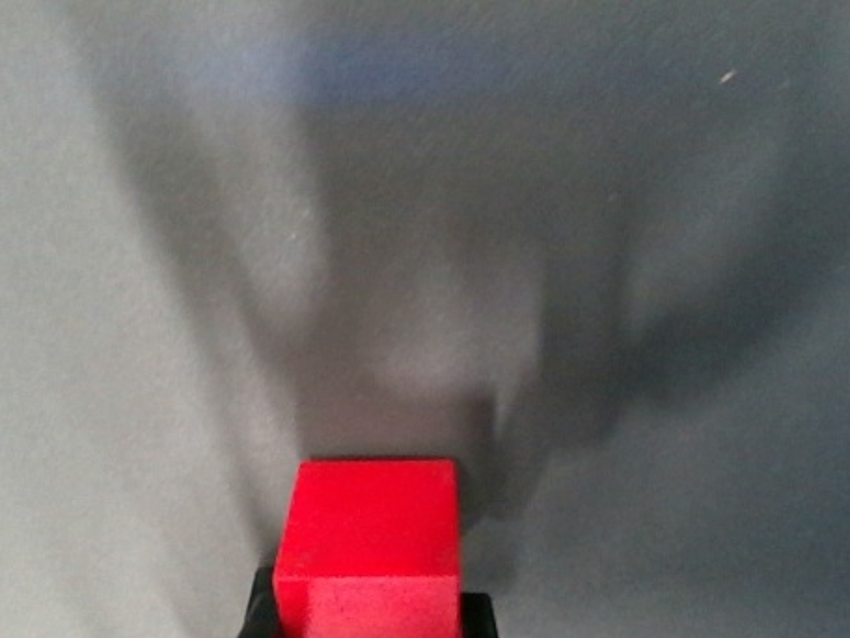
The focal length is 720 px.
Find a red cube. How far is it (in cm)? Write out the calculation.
Position in the image: (370, 575)
Opposite edges: (274, 575), (459, 575)
Apparent span = 459 − 274 = 185 px
Real span ≈ 3.5 cm
Depth = focal length × real span / apparent span = 720 × 3.5 / 185 = 13.6 cm
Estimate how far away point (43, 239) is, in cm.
13.8
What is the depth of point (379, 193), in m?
0.131
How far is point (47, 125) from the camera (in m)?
0.125
